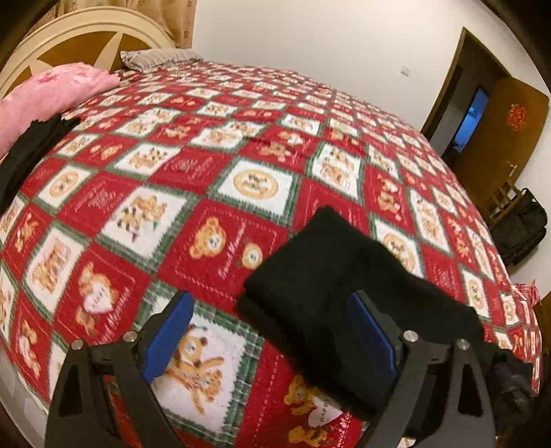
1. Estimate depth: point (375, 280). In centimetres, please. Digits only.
15.9
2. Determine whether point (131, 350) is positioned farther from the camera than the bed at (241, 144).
no
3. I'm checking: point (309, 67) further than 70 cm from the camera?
yes
